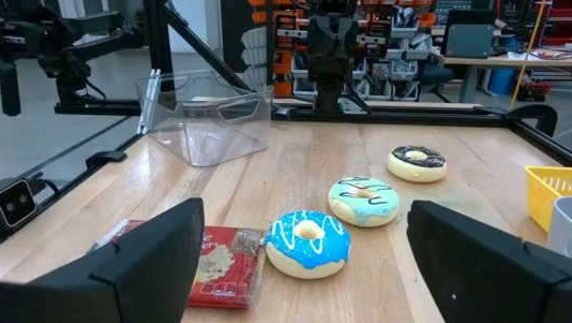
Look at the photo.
Operator: the depth at the point at (517, 194)? Reply in plain English.
Robot: The distance between the lens and the point at (517, 194) is 46.7 cm.
Operator: Looking at this photo, what's the depth of the point at (324, 280)? Reply in plain English.
Robot: In camera coordinates, the point at (324, 280) has a depth of 32.1 cm.
Operator: What's the camera depth reading for the point at (225, 230)? Reply in plain English.
Robot: In this image, the depth of the point at (225, 230) is roughly 36.9 cm.
